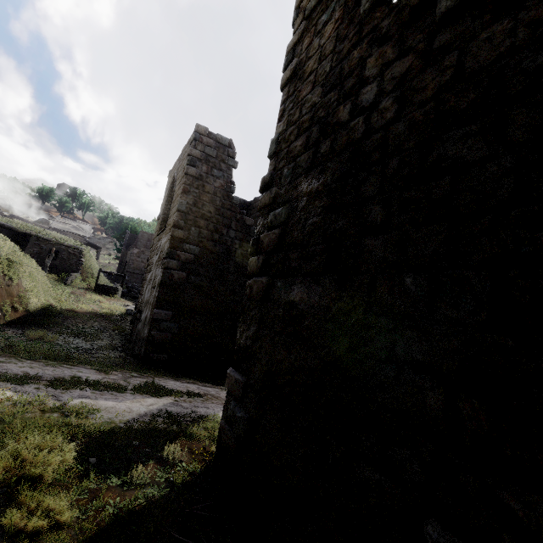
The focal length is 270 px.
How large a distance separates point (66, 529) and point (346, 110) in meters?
5.90

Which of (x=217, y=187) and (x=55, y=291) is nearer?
(x=217, y=187)

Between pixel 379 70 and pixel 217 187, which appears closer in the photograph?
pixel 379 70

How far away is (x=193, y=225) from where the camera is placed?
38.7 feet

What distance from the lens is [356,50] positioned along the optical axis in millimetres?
3826

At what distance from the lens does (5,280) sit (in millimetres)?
11445

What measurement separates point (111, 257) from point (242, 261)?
7785cm

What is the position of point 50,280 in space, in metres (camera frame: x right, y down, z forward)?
(-16.22, 0.65, 19.92)

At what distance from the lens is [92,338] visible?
12.7m

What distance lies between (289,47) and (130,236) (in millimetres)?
52924

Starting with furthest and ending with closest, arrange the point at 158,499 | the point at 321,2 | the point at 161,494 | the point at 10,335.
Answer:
the point at 10,335, the point at 321,2, the point at 161,494, the point at 158,499

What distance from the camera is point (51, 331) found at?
1203cm

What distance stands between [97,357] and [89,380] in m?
3.31

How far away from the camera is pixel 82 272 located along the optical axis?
78.8 feet

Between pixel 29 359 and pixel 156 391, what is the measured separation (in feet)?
11.2

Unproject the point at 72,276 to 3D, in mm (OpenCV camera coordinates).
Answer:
(-15733, 369, 21469)

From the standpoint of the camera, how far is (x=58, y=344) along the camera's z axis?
10.0 metres

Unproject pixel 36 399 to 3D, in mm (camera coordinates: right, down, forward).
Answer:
(-4351, 2368, 5035)

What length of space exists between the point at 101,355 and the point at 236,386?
7856 millimetres

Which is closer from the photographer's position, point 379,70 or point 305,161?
point 379,70

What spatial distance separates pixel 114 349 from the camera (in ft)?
38.2

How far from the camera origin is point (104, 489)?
3.56 meters

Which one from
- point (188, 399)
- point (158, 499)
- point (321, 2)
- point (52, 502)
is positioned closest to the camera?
point (52, 502)
